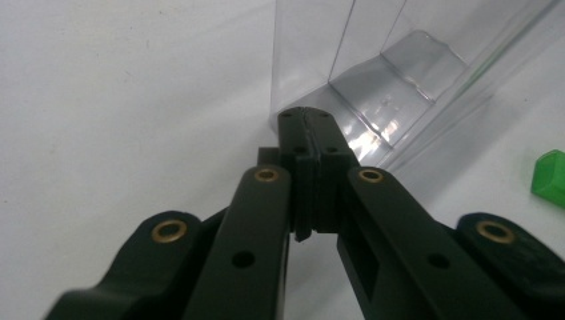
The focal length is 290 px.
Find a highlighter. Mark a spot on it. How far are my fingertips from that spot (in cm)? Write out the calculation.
Where the fingertips would meet: at (295, 147), depth ~ 10.8 cm
Highlighter: at (549, 178), depth ~ 13.4 cm
Forward = object depth - fingertip depth = 13.4 - 10.8 = 2.6 cm
Right of the fingertips ~ 12.0 cm
Down from the fingertips ~ 1.3 cm
Distance = sqrt(forward**2 + right**2 + down**2) = sqrt(2.6**2 + 12.0**2 + 1.3**2) = 12.3 cm
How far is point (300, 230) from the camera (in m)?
0.090
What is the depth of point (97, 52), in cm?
15.7
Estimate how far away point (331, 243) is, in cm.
12.2
